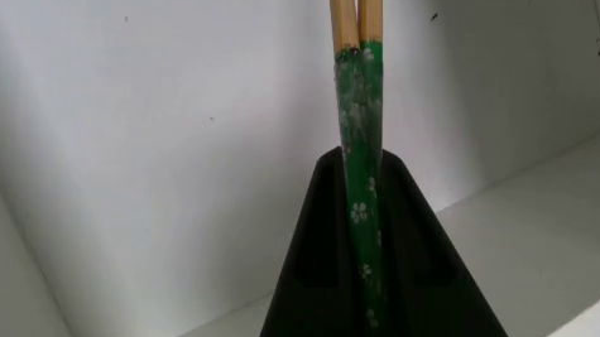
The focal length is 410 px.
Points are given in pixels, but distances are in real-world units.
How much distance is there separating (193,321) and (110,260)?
0.181 feet

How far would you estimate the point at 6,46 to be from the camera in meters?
0.204

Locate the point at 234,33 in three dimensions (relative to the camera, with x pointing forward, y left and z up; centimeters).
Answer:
(22.7, 3.6, 7.3)

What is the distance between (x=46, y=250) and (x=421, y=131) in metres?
0.217

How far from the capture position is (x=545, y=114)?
0.277 metres

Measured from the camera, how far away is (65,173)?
212mm

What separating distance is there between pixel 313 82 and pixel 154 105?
8.7cm

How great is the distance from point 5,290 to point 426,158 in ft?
0.737

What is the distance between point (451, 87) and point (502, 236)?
0.103 m

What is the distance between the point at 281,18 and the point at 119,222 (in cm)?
14.0

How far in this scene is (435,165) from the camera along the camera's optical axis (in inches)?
10.15

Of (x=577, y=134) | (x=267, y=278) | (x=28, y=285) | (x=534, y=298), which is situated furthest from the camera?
(x=577, y=134)

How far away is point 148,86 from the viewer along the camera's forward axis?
0.717 ft

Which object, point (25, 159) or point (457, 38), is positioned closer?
point (25, 159)

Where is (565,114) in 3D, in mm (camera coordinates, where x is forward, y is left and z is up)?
(281, -191, 39)

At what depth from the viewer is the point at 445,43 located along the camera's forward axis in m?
0.256

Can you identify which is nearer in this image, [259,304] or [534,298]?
[534,298]

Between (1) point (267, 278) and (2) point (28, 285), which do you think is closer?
(2) point (28, 285)

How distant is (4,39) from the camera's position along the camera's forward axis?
20.4 centimetres

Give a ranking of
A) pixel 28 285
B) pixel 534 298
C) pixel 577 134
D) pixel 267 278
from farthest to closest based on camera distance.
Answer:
pixel 577 134 > pixel 267 278 > pixel 28 285 > pixel 534 298

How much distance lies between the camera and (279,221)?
9.34 inches

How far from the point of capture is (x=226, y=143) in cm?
22.9

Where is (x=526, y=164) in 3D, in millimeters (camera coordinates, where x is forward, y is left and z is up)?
(275, -157, 3)
